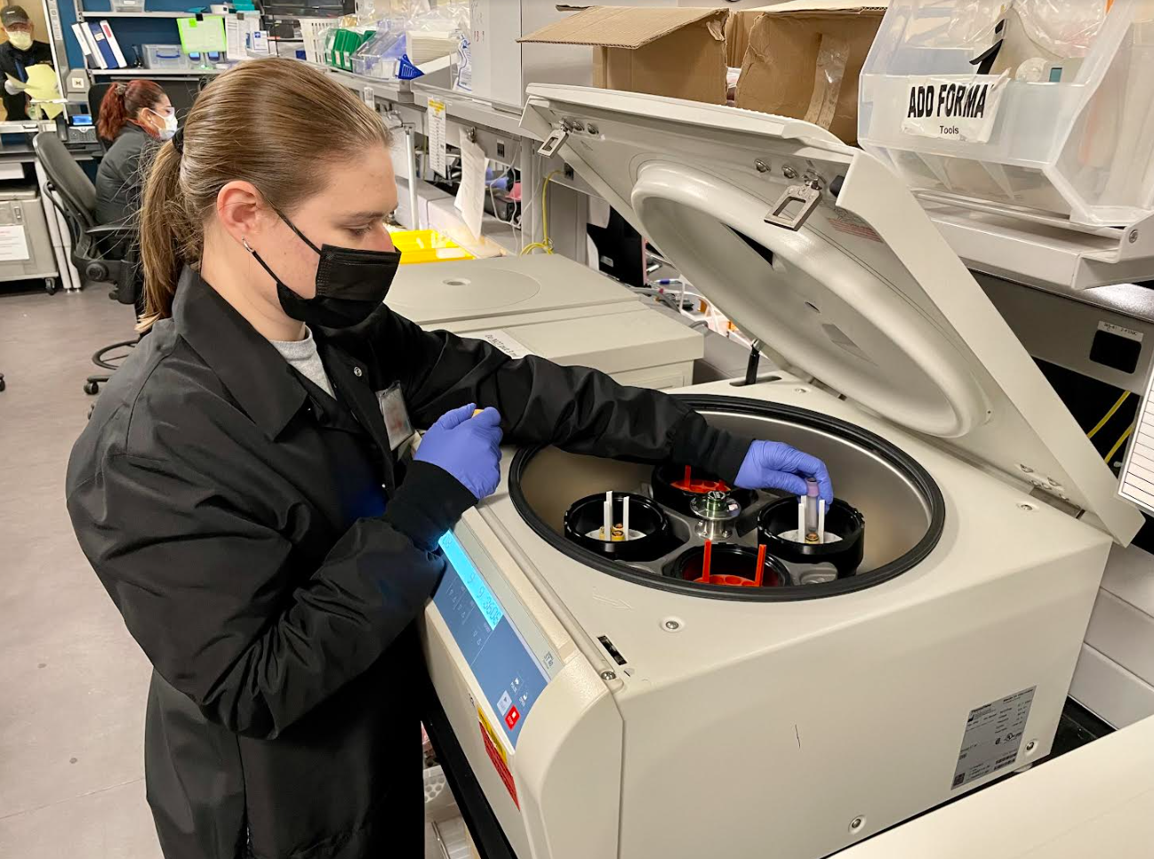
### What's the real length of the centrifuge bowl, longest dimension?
The estimate for the length of the centrifuge bowl is 17.0 inches.

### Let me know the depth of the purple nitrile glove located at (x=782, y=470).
Seen from the camera, the purple nitrile glove located at (x=782, y=470) lies at a depth of 44.9 inches.

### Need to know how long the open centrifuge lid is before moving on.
The length of the open centrifuge lid is about 24.2 inches.

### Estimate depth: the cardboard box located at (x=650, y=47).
The cardboard box located at (x=650, y=47) has a depth from the camera of 48.4 inches.

